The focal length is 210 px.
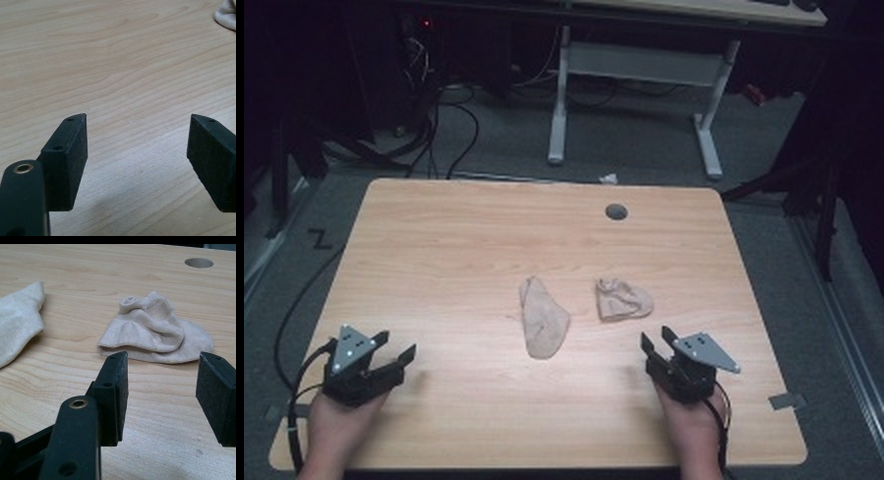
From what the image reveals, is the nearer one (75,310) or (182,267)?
(75,310)

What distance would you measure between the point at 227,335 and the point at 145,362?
0.094m

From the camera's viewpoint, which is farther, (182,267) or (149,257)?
(149,257)

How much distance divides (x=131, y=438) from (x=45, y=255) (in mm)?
409

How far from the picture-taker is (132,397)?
164mm

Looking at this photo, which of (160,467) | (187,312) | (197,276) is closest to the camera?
(160,467)

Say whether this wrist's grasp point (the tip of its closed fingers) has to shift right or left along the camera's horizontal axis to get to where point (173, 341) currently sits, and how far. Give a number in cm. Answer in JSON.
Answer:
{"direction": "right", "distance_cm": 2.6}

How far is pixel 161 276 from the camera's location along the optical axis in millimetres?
322

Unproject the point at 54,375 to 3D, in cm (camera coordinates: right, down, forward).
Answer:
(-5.3, 1.1, 19.0)

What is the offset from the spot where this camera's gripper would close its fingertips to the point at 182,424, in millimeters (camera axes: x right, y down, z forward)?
(21, 37, 33)

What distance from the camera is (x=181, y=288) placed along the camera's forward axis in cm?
29.0

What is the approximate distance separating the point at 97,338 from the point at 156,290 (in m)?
0.125

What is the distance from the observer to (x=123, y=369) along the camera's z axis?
9.0 cm

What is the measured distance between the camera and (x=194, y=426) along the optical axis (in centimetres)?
14.2

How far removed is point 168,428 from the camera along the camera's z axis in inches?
5.61

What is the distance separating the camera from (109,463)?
131mm

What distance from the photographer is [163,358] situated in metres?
0.185

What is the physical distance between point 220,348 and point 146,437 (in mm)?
115

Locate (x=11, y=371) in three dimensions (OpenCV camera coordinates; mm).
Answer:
(-92, 8, 199)

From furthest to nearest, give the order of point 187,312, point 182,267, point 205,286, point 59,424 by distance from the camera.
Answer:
point 182,267
point 205,286
point 187,312
point 59,424

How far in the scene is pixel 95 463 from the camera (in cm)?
4.9

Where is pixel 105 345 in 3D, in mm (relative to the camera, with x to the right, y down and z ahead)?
(-10, -14, 192)

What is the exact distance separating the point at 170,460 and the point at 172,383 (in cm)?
6.2

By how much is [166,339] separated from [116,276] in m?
0.186

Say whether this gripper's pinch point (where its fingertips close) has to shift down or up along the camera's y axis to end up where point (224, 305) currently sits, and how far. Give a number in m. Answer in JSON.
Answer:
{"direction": "up", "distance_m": 0.077}

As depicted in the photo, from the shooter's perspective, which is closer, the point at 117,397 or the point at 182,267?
the point at 117,397

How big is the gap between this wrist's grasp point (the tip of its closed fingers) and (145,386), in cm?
6.2
